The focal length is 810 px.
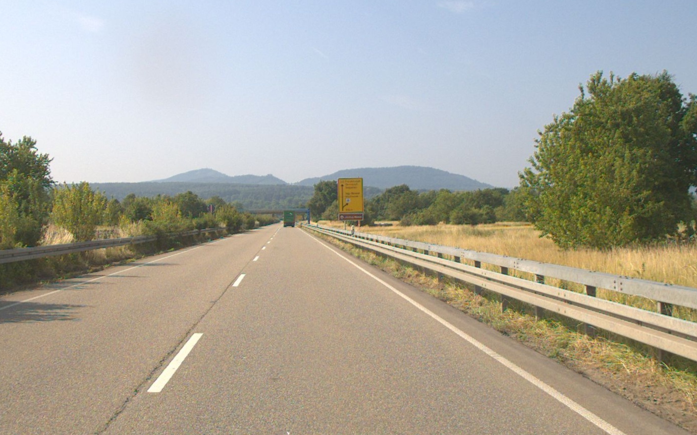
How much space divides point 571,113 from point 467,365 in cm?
3733

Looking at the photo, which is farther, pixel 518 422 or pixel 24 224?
pixel 24 224

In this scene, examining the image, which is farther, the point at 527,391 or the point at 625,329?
the point at 625,329

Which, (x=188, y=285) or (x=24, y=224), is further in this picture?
(x=24, y=224)

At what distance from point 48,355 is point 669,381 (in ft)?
21.5

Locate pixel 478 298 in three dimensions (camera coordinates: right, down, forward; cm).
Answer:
(253, 150, 1605)

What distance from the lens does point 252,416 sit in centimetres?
636

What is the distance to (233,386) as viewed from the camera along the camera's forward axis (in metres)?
7.53

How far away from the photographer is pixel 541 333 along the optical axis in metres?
11.7

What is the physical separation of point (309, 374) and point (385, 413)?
1.81 meters

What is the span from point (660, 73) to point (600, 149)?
50.5 ft

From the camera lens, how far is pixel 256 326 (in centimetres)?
1181

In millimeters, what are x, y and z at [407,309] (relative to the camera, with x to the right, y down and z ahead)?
(1004, 1513, 14145)

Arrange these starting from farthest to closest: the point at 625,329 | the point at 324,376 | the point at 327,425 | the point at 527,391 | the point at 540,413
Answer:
the point at 625,329, the point at 324,376, the point at 527,391, the point at 540,413, the point at 327,425

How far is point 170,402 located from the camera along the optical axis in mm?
6799

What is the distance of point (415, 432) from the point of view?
19.4ft

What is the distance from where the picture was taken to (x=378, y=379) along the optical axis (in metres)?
7.88

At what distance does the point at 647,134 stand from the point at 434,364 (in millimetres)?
39393

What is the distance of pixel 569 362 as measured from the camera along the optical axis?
30.4 ft

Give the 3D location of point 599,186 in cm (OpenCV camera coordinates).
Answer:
(1120, -131, 3711)

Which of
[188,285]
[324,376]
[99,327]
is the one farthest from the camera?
[188,285]

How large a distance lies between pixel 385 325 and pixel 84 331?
14.0 feet

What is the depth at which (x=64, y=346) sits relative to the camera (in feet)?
31.7
